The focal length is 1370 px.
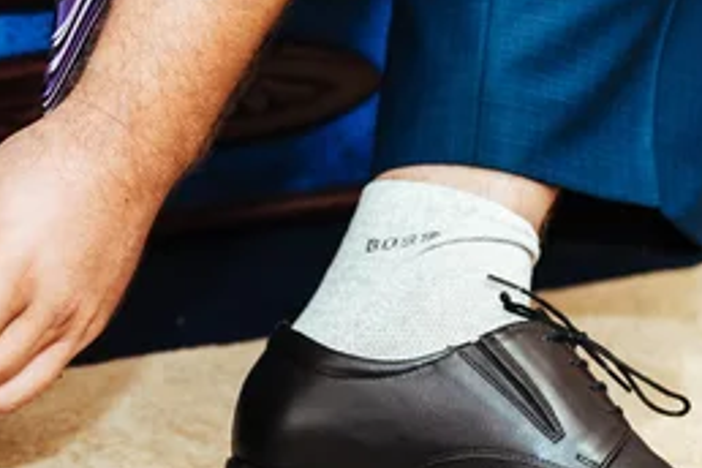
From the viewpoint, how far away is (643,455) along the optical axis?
712mm

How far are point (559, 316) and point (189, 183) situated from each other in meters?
0.37

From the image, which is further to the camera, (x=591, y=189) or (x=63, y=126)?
(x=591, y=189)

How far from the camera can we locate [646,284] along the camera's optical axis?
1213 mm

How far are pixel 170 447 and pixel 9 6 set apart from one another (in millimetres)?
326

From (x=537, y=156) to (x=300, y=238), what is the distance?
37 cm

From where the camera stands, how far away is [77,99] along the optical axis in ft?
2.19

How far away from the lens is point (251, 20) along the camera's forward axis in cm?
70

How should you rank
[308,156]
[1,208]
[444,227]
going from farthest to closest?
[308,156], [444,227], [1,208]

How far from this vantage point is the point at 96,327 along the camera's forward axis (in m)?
0.69

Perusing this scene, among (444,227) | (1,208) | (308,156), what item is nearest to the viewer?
(1,208)

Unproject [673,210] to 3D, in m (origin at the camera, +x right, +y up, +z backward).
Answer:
(0.18, 0.01, -0.81)

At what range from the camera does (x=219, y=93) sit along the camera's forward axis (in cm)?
70

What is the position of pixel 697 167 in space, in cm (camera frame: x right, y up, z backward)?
(20, 4, -84)

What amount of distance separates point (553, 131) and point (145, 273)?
383mm

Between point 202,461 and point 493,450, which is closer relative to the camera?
point 493,450

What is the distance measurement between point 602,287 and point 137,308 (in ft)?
1.37

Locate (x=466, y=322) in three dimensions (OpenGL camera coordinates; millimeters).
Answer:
(60, -47, -733)

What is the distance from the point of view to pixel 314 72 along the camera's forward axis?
1.04m

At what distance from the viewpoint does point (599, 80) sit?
78 centimetres

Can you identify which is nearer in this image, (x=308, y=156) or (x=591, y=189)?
(x=591, y=189)

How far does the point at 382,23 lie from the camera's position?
3.52 ft

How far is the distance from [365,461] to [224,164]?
38cm
